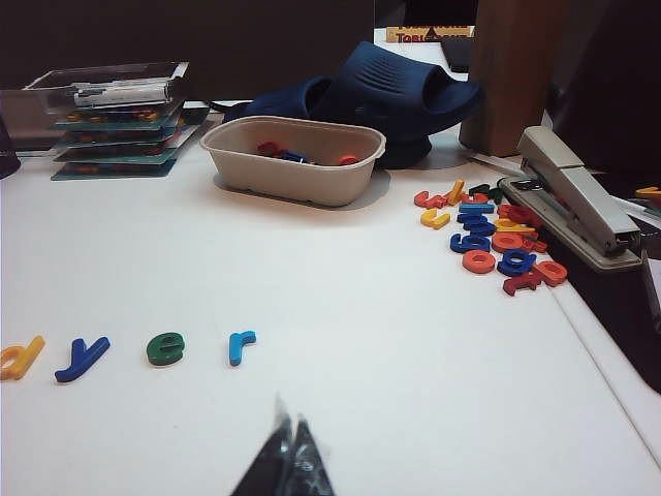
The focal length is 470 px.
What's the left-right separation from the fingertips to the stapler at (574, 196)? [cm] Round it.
Right by 20 cm
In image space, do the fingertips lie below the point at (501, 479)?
No
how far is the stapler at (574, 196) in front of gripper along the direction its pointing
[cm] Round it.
Approximately 29 cm
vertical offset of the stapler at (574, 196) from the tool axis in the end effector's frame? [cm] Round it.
Down by 8 cm
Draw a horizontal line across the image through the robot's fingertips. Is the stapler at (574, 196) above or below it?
Above
